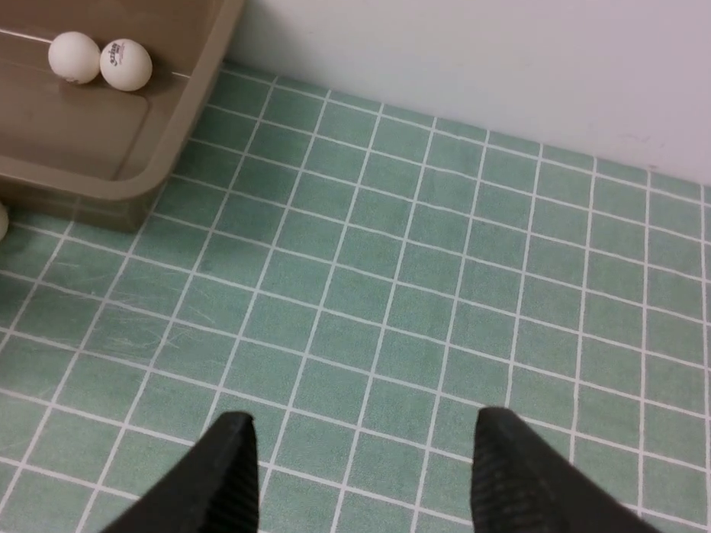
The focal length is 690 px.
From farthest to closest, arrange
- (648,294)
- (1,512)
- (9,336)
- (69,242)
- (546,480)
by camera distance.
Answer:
(648,294)
(69,242)
(9,336)
(1,512)
(546,480)

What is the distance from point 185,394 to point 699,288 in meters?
0.414

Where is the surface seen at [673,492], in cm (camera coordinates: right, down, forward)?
(21.6, 15.5, 47.4)

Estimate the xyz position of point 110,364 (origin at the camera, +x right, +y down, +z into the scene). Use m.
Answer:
(-0.164, 0.066, 0.462)

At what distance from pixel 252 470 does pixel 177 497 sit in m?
0.024

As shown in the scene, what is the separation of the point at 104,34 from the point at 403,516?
460 millimetres

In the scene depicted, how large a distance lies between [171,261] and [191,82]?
12.9cm

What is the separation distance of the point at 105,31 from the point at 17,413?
1.087ft

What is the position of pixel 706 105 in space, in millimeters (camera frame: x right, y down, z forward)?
(281, -129, 565)

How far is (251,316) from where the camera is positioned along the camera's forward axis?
1.627 ft

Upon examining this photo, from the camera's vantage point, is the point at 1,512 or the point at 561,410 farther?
the point at 561,410

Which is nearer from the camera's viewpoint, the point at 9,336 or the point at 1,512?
the point at 1,512

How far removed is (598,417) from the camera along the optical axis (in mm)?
495

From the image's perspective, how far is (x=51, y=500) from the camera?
0.412 m

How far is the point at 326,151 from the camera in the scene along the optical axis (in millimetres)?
588

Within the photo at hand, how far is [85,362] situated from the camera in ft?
1.507

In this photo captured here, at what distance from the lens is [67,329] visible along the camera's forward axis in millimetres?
470

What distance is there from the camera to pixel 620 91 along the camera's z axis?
0.569m

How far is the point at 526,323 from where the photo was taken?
0.528 m

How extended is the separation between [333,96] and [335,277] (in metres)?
0.189

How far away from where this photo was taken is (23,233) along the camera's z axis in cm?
50.4

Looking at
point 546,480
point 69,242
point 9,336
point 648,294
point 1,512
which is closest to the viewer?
point 546,480

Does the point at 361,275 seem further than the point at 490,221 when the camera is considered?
No
